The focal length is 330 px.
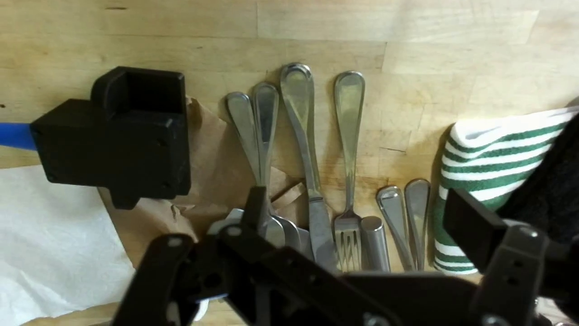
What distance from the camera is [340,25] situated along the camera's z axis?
8.87 inches

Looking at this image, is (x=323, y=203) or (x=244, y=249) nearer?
(x=244, y=249)

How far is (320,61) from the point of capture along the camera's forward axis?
0.780 feet

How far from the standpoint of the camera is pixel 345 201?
309mm

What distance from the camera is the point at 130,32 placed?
0.219m

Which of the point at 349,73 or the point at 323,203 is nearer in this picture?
the point at 349,73

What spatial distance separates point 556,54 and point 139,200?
1.110 feet

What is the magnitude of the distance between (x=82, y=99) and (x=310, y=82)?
16.5 centimetres

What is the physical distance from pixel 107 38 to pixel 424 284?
0.234 metres

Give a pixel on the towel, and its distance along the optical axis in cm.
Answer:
[489, 168], 27.5 cm

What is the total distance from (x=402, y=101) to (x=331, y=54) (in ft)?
0.228

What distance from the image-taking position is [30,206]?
0.281 metres

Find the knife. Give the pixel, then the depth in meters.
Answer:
(311,168), 0.278 meters

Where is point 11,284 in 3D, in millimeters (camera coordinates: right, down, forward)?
(-271, 116, 322)

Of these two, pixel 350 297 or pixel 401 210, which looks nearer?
pixel 350 297

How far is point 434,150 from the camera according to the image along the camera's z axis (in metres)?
0.286

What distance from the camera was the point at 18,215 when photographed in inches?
11.22

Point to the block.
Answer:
[111,140]

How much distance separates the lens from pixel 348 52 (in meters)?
0.236

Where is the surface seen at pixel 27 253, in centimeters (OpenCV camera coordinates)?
(-24.1, 8.1, 30.3)
